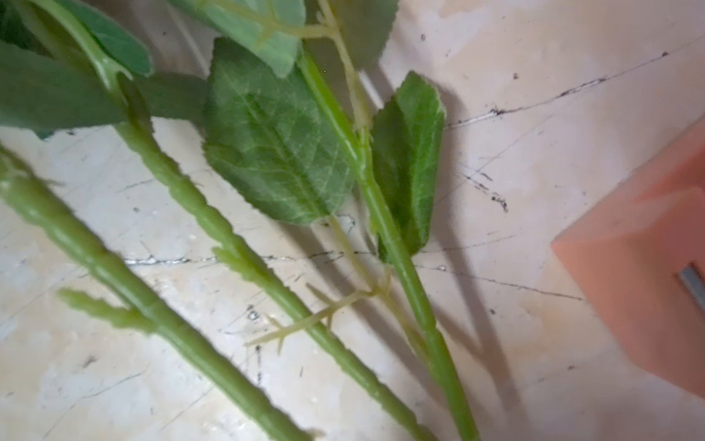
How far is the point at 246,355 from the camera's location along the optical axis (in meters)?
0.136

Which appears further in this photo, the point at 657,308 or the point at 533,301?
the point at 533,301

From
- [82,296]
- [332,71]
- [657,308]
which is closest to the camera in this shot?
[657,308]

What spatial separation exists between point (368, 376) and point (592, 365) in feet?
0.226

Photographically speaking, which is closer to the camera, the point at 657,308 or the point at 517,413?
the point at 657,308

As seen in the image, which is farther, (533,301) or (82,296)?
(82,296)

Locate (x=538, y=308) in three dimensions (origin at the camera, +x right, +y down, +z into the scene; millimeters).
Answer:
(58, 25, 122)

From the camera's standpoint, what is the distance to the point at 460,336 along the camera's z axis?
0.411 feet

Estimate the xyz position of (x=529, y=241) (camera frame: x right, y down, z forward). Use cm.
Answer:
(5.5, 0.6, 12.4)

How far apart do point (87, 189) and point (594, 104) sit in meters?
0.158

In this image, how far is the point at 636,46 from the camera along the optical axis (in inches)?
4.87

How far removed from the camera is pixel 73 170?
150mm

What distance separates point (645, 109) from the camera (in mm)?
122

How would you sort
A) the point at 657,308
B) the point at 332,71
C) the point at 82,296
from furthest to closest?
the point at 82,296, the point at 332,71, the point at 657,308

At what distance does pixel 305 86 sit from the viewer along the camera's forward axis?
4.53 inches

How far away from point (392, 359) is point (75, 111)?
0.098m

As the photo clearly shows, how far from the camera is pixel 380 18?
13.3cm

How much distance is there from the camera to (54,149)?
0.151 meters

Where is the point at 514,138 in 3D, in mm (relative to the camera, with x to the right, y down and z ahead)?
(51, -24, 128)

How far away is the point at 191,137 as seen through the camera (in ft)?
0.474

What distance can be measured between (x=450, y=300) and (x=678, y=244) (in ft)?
0.225

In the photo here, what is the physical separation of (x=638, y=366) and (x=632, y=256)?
55 millimetres

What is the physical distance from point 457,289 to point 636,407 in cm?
6.6
